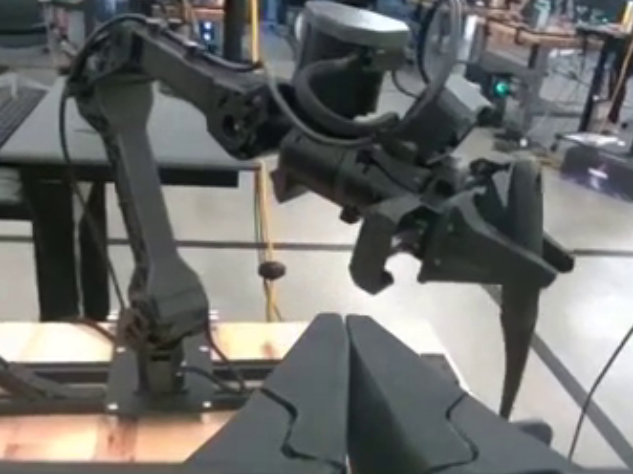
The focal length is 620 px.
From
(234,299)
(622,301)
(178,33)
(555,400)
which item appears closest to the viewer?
(178,33)

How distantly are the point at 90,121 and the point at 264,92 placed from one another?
0.288 metres

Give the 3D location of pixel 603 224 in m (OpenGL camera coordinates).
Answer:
(1.671, 0.073, -3.670)

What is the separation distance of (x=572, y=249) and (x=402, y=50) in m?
3.210

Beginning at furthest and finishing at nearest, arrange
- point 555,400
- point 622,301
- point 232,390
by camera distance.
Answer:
point 622,301
point 555,400
point 232,390

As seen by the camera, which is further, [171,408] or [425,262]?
[171,408]

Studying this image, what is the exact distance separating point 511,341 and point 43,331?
64.5 centimetres

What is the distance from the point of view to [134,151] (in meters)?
0.649

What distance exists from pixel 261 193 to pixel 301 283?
1.366m

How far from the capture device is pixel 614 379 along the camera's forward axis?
2336mm

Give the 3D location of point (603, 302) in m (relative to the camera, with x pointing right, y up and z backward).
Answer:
(1.297, -0.299, -2.849)

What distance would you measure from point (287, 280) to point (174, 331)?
6.744ft

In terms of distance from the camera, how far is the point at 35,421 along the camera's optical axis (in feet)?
2.244

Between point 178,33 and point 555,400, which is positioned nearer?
point 178,33

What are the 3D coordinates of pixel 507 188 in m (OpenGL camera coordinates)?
(0.126, 0.032, -0.414)

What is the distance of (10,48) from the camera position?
172.05 inches

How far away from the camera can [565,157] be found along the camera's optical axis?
4.408m

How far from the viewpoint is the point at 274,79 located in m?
0.450

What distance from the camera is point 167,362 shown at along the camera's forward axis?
714 mm

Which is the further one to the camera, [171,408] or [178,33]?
[171,408]

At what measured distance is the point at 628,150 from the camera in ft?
14.274

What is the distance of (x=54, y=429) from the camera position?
679mm

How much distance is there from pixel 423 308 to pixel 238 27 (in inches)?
62.43
